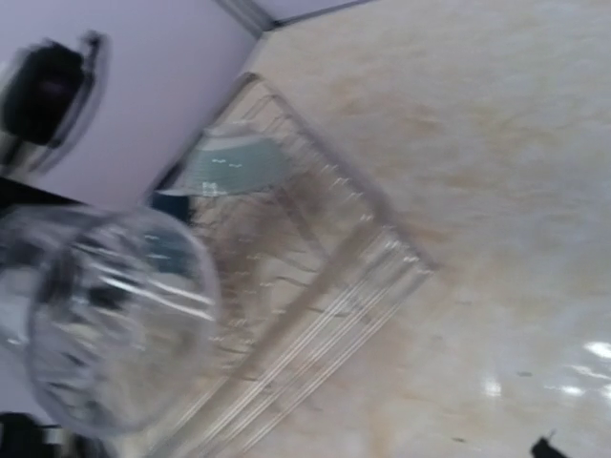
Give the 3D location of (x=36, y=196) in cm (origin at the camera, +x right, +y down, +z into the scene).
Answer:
(-14.2, -1.8, 24.3)

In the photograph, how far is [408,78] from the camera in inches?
19.90

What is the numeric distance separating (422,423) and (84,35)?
0.727m

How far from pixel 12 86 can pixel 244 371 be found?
339 millimetres

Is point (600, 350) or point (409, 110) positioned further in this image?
point (409, 110)

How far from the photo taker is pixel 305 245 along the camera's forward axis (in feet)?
1.621

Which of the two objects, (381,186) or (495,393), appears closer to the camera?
(495,393)

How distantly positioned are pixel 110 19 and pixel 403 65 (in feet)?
1.631

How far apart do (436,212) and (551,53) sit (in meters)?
0.175

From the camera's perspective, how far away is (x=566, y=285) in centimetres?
29.0

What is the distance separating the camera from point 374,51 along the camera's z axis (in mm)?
577

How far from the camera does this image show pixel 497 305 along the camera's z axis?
0.319 meters

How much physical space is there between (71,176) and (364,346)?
56.5 centimetres

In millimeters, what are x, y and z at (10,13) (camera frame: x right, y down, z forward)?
(-436, -324, 632)

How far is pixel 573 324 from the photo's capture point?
0.276m

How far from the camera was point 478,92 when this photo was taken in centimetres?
42.4

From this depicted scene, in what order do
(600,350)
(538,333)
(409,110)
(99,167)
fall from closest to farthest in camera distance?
(600,350), (538,333), (409,110), (99,167)

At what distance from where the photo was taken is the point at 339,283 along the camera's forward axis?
0.437 metres

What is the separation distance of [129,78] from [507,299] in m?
0.682

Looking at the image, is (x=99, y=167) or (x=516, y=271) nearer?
(x=516, y=271)

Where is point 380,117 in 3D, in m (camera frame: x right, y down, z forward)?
(0.085, -0.118, 0.507)

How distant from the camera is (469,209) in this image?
1.227 feet

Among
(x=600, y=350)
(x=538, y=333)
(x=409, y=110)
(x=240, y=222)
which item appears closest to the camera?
(x=600, y=350)
